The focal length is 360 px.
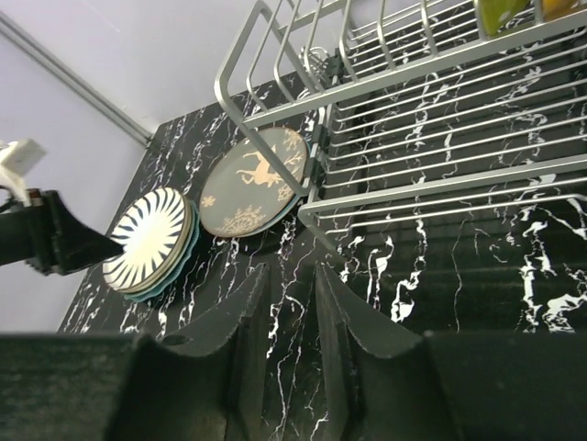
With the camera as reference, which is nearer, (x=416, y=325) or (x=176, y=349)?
(x=176, y=349)

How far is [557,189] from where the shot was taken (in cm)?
35.4

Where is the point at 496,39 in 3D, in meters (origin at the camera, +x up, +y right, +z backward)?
(0.114, 0.123, -0.219)

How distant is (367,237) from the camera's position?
0.45 m

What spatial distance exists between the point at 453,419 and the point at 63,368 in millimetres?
35

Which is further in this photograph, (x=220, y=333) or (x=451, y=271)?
(x=451, y=271)

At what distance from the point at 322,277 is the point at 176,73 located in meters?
0.83

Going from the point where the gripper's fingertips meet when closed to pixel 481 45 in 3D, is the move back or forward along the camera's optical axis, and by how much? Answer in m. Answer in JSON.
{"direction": "forward", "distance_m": 0.075}

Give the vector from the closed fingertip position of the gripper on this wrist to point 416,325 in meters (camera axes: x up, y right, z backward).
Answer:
(-0.083, 0.123, -0.214)

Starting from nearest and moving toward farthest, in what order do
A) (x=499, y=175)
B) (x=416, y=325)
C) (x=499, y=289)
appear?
(x=499, y=175), (x=499, y=289), (x=416, y=325)

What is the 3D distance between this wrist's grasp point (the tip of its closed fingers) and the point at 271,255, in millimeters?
370

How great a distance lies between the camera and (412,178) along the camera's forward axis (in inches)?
17.87

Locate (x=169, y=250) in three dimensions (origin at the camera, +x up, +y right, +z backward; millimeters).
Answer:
(-42, -210, -587)

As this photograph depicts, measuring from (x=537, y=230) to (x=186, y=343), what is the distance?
37.7cm

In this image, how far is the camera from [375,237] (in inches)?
17.32

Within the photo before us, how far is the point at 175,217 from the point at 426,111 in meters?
0.44

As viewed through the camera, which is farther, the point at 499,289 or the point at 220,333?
the point at 499,289

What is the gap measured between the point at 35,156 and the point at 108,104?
0.62 m

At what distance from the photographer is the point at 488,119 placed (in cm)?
43.8

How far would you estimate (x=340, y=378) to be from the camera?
3.03 inches

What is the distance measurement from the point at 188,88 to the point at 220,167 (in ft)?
1.05

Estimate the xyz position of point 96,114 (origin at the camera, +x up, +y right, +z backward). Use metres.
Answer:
(0.286, -0.522, -0.926)

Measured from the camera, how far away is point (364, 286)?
41.5cm

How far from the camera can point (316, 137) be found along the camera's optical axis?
460mm

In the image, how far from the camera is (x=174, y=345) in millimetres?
67

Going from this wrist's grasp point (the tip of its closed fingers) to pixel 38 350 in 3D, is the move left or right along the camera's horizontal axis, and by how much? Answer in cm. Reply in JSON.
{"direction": "left", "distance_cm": 2.2}

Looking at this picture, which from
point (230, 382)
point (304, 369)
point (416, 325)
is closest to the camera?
point (230, 382)
